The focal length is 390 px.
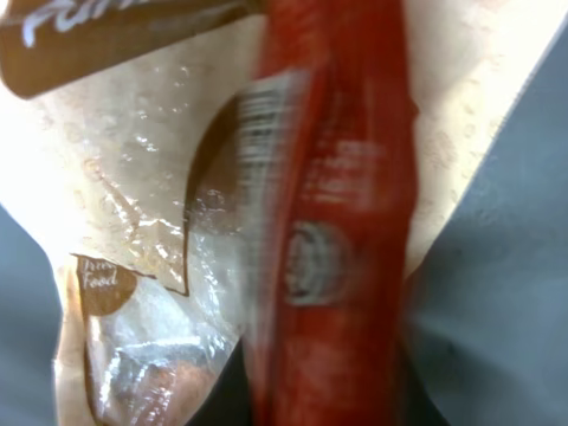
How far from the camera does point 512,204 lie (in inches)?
3.55

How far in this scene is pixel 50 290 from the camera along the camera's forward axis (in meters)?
0.129

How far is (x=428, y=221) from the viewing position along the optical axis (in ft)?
0.308

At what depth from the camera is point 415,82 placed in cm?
8.7

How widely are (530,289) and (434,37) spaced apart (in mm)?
66

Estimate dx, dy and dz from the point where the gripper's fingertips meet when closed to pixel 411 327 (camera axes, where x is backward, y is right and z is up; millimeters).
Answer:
(-6, 28, 3)

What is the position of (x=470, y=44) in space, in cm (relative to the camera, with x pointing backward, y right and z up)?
(-8.4, 4.2, 3.8)

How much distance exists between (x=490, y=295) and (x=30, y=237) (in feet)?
0.452

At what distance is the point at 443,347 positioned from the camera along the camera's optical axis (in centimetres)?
10.1

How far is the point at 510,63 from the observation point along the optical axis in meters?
0.083

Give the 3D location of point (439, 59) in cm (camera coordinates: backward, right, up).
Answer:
(-8.5, 3.6, 3.5)

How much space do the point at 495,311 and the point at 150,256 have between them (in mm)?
94

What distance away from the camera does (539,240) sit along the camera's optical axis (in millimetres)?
90

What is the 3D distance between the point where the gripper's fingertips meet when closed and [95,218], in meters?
0.069

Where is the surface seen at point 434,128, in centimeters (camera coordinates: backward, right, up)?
(-8.9, 3.6, 2.0)

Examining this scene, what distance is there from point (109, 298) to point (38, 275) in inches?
1.25

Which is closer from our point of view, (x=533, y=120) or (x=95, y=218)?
(x=533, y=120)

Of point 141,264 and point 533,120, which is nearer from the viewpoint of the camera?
point 533,120

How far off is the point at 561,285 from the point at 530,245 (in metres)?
0.013

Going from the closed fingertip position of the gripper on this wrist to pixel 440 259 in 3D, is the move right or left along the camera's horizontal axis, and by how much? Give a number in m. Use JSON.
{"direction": "right", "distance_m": 0.034}

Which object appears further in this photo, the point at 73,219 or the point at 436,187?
the point at 73,219

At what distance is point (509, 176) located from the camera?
89 mm

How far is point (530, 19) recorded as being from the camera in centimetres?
8.1

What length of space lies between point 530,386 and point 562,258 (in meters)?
0.036
